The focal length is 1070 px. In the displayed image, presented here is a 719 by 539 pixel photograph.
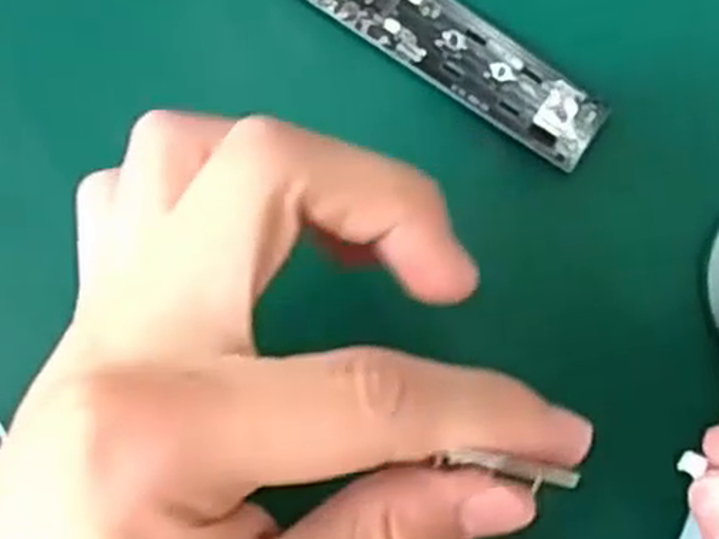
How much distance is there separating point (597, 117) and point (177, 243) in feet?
0.425

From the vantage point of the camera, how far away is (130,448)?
0.173 metres

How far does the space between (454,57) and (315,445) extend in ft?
0.440

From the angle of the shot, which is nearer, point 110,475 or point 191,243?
point 110,475

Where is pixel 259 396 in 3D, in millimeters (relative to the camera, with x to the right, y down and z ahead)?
(-16, 21, 179)

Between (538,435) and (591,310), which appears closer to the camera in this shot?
(538,435)

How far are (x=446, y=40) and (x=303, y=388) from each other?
13.2cm

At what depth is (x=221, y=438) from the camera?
0.580ft

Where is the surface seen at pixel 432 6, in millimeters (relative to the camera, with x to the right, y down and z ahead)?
(19, -70, 282)

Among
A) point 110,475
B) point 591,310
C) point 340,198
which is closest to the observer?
point 110,475

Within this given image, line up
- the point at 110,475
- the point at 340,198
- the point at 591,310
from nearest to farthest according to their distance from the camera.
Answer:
the point at 110,475
the point at 340,198
the point at 591,310

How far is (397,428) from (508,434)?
0.021 meters

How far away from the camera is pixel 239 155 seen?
0.194 metres

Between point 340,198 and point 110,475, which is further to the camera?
point 340,198

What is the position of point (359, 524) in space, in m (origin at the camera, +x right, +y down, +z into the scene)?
(0.000, 0.047, 0.200)

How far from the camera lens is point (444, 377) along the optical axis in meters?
0.188

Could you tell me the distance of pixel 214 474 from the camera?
0.177 metres

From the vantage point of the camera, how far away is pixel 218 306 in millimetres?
194

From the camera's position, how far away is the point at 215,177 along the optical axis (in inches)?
7.71

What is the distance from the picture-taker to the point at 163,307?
19.5 centimetres

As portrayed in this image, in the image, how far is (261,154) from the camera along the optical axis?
0.632 feet

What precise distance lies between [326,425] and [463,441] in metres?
0.024
